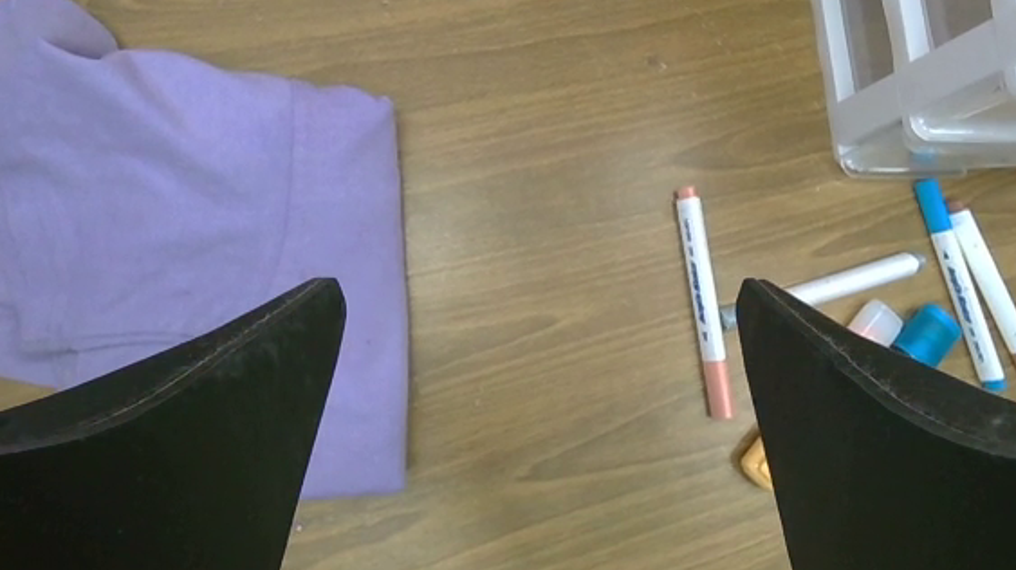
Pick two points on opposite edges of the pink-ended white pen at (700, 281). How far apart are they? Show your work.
Physical size ≈ 12.2 cm
Opposite edges: (685, 188), (723, 419)
Size in the image = sqrt((723 - 685)^2 + (419 - 188)^2) = 234 px
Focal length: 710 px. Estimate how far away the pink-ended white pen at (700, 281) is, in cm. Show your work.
Distance = focal length * physical size / size in the image = 710 * 12.2 / 234 = 37.0 cm
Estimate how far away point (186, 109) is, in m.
0.310
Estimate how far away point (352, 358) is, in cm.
31.9
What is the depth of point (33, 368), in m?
0.320
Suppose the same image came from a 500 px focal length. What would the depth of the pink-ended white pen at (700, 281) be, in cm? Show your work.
Distance = focal length * physical size / size in the image = 500 * 12.2 / 234 = 26.1 cm
